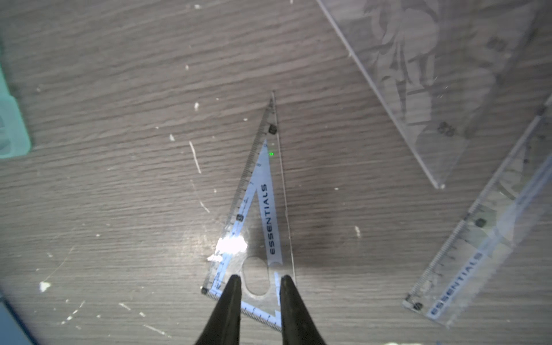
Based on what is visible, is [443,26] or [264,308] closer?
[443,26]

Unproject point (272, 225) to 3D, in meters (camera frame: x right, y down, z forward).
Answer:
(0.003, 0.026, 0.106)

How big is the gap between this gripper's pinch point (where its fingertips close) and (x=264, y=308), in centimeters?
3.4

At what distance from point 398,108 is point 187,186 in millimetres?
111

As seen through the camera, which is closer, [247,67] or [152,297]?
[247,67]

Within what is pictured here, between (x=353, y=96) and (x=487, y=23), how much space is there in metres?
0.05

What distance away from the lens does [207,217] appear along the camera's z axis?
111 millimetres

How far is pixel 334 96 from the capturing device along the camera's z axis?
0.09 metres

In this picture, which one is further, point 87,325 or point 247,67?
point 87,325

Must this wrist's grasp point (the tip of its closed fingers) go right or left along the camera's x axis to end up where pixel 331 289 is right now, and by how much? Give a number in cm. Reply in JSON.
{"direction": "right", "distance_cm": 3.5}

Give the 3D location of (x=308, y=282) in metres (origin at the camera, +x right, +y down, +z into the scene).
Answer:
(0.023, 0.057, 0.109)

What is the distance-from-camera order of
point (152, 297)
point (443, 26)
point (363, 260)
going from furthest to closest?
point (152, 297) → point (363, 260) → point (443, 26)

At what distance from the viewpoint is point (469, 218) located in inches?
3.52

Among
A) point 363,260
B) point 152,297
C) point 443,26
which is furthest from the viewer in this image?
point 152,297

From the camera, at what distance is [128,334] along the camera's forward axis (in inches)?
5.54

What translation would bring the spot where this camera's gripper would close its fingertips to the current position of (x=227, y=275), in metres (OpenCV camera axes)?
(-0.025, 0.007, 0.022)

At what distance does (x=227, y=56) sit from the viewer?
0.301 ft

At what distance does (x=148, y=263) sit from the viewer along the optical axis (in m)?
0.12

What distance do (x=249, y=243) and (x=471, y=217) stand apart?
108 millimetres

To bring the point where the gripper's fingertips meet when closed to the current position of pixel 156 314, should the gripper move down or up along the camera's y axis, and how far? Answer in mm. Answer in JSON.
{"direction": "down", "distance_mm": 39}

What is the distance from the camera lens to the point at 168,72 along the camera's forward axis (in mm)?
98

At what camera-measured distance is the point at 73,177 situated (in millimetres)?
120

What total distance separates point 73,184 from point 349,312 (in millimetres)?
182

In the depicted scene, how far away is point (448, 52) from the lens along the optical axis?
3.09 inches

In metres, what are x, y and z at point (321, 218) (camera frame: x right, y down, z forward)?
(0.028, 0.022, 0.101)

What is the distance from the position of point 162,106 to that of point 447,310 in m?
0.18

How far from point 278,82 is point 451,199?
0.10 meters
